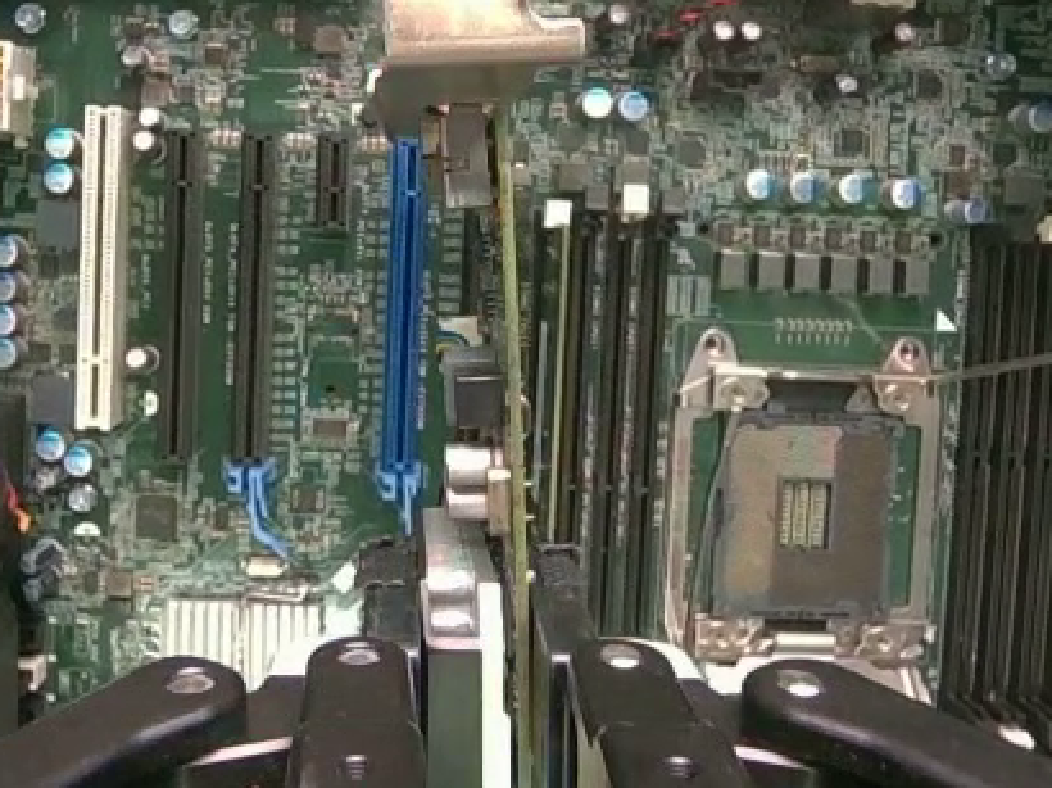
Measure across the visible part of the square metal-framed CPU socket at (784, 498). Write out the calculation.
Physical size ≈ 7.6 cm
Edges: (672, 494), (936, 505)
Size in the image = √((936 - 672)² + (505 - 494)²) = 264 px
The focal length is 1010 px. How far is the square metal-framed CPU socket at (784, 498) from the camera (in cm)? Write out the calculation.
Distance from the camera = focal length × physical size / size in the image = 1010 × 7.6 / 264 = 29.1 cm
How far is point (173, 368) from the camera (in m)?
0.27
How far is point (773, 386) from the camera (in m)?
0.28
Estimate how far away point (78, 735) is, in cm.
9.3
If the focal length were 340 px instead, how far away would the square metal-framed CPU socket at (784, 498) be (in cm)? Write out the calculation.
Distance from the camera = focal length × physical size / size in the image = 340 × 7.6 / 264 = 9.8 cm
